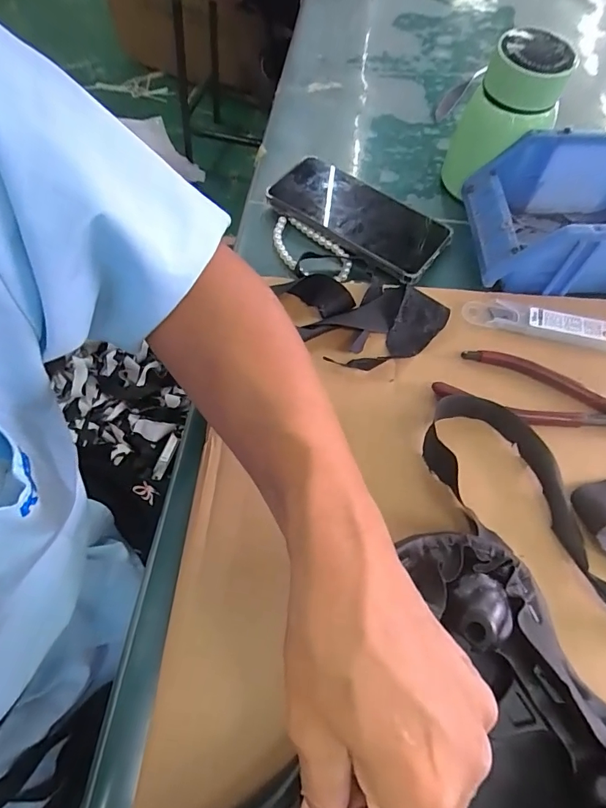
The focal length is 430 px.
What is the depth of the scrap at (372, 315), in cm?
33.7
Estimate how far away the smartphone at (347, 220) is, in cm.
39.2
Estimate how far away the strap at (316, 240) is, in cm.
38.0
